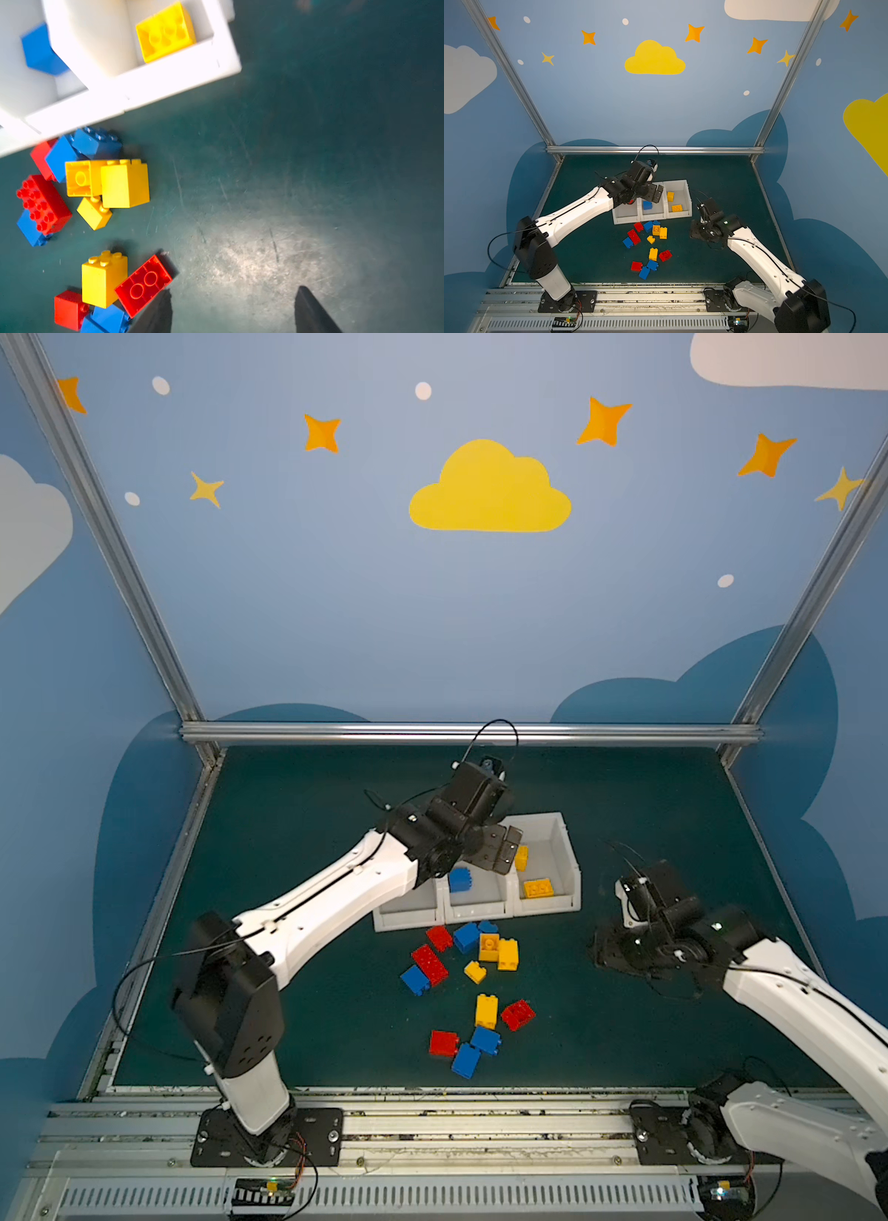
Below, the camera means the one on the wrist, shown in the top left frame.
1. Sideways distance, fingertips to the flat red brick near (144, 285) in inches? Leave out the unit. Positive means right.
-3.3
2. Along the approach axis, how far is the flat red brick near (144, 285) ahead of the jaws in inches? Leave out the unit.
4.0
